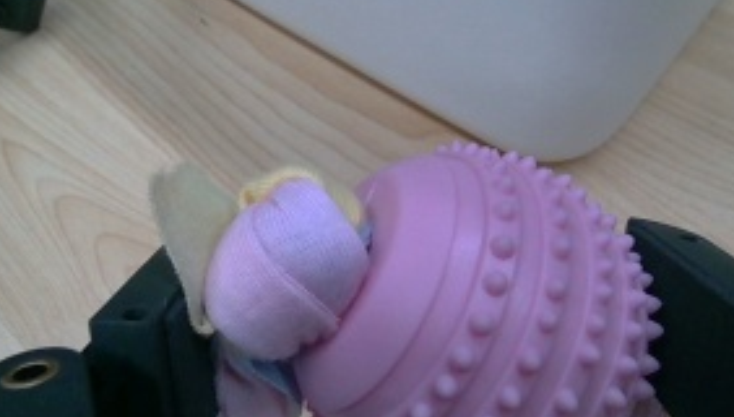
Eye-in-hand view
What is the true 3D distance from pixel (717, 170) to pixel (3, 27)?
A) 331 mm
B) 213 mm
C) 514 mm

A

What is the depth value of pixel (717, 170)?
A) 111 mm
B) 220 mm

B

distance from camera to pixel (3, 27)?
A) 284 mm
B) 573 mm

A

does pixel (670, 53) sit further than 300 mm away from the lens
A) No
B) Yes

A

